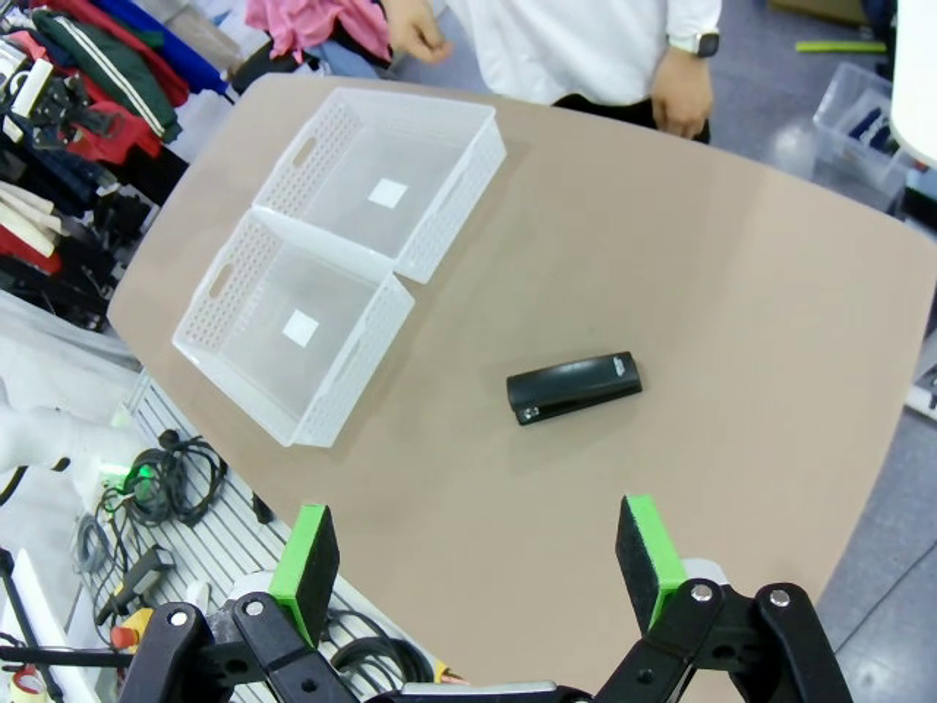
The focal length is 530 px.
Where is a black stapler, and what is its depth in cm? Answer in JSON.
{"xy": [551, 391], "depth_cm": 45.4}
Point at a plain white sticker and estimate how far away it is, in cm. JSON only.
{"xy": [388, 191], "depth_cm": 66.7}
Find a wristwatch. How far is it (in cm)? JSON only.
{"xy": [700, 44], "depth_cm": 53.1}
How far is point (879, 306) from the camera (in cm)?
39.2
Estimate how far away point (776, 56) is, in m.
1.505
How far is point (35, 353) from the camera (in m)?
1.502
